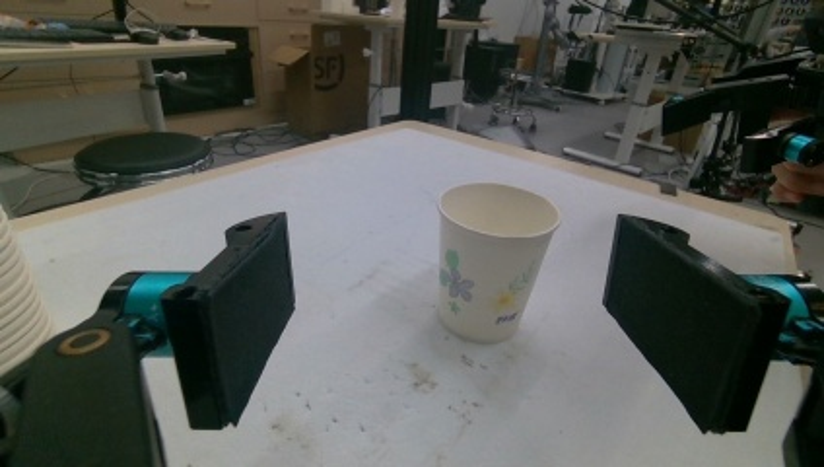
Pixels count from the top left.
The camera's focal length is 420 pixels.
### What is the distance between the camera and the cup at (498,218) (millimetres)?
It's 277 millimetres away.

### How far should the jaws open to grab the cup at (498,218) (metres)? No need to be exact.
About 0.06 metres, judging by the image.

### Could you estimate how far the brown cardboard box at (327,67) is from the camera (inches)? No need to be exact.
The brown cardboard box at (327,67) sits about 99 inches away.

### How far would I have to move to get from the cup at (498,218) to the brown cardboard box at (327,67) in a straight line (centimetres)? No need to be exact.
It's about 250 centimetres.

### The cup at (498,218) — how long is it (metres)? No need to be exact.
About 0.10 metres.

